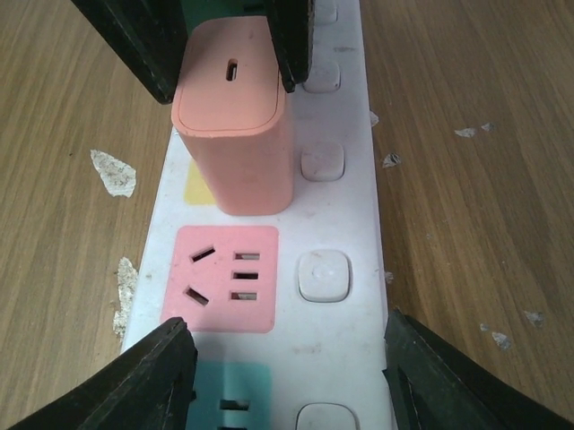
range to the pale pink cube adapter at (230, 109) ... 8 centimetres
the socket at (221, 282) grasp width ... 3 centimetres
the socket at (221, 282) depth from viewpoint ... 11 centimetres
